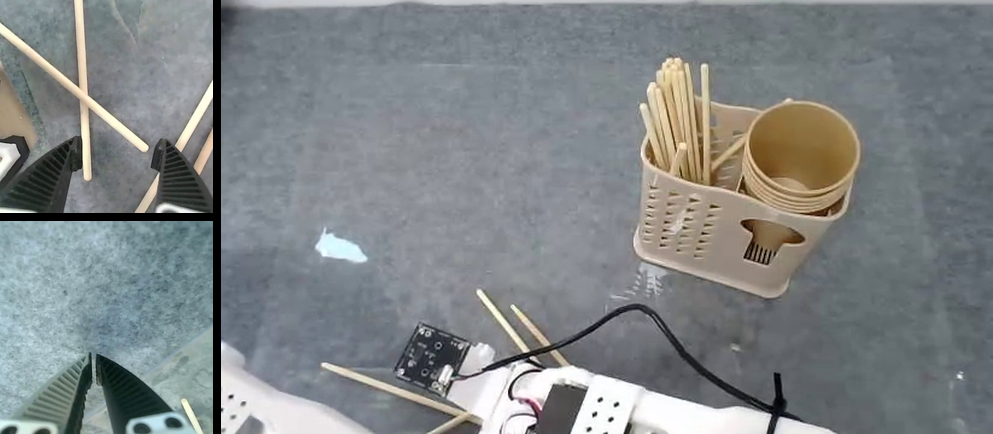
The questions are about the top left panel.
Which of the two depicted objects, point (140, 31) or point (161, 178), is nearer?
point (161, 178)

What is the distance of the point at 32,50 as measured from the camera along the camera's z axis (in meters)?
0.144

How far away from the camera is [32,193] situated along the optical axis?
0.083 meters

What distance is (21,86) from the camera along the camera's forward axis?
14.5cm

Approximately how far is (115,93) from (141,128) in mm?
30

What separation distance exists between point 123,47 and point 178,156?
79 mm

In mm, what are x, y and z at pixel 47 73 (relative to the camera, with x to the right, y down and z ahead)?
(-40, -22, 145)

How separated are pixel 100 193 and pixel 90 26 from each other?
0.114 metres

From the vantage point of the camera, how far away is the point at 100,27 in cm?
14.5

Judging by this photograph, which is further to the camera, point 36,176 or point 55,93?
point 55,93

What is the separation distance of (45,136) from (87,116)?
0.106 ft

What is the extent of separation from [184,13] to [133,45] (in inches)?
1.57

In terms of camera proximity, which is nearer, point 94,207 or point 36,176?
point 36,176

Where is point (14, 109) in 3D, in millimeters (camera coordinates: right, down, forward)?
(-64, 2, 149)

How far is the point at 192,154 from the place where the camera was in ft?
0.494

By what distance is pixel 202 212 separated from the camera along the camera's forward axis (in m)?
0.078

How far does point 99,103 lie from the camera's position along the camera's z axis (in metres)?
0.147

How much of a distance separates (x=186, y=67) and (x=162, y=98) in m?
0.026

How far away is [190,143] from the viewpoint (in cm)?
15.0

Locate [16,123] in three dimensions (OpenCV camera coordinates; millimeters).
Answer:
(-62, 12, 149)

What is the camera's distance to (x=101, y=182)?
5.86 inches
